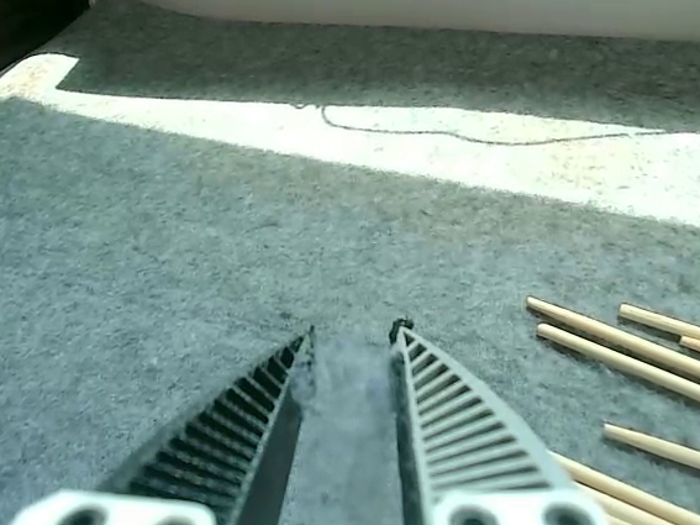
Between the spot at x=295, y=142 and the spot at x=131, y=441, the one that lies farther from the camera is the spot at x=295, y=142.
Comparing the spot at x=664, y=104 with the spot at x=653, y=282, the object at greater depth is the spot at x=664, y=104.
The spot at x=570, y=100 appears at a camera distance of 0.35 metres.
The vector from the spot at x=114, y=48 to the spot at x=295, y=142 has a length of 0.23 metres.
